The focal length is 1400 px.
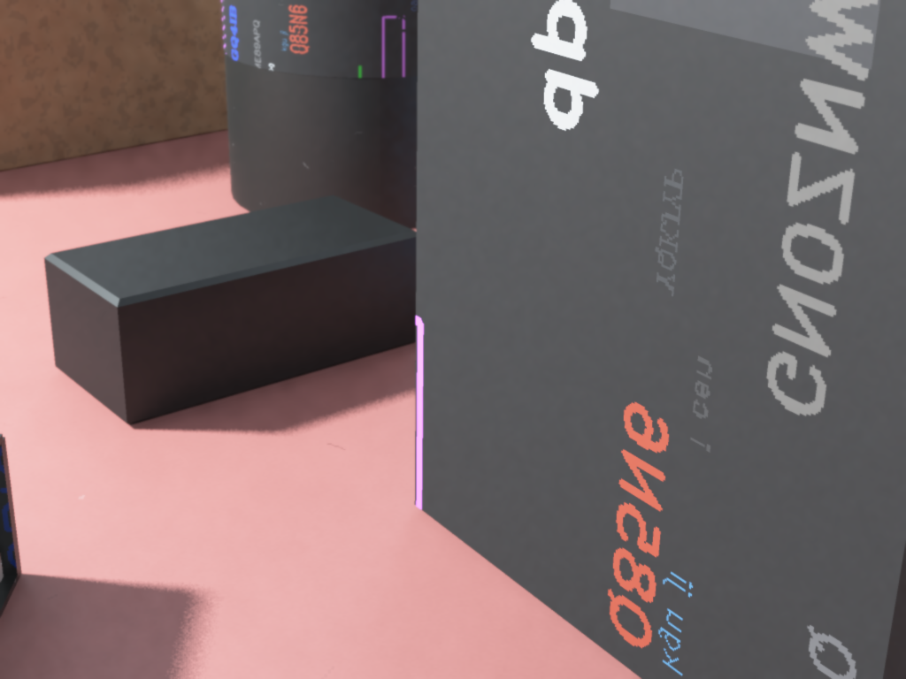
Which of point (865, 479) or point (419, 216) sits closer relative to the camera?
point (865, 479)

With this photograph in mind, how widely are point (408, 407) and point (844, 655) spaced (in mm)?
124

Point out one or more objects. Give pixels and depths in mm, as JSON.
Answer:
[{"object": "block", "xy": [230, 304], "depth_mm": 261}]

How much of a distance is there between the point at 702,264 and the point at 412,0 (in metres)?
0.20

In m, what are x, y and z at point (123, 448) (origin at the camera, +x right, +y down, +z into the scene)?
(-0.059, 0.019, 0.249)

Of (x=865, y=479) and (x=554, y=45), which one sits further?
(x=554, y=45)

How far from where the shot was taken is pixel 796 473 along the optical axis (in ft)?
0.51

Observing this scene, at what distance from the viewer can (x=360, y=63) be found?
34.4 cm

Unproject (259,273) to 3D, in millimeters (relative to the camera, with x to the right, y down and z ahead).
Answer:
(-36, -12, 263)

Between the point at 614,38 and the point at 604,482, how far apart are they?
2.30 inches

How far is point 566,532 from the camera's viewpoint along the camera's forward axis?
0.642 ft

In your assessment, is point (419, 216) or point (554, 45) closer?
point (554, 45)

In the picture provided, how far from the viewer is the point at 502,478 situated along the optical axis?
0.678 feet

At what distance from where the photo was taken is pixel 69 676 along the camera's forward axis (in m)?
0.19

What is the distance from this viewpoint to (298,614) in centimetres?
20.3

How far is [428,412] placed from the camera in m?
0.22

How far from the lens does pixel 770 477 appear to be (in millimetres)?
160
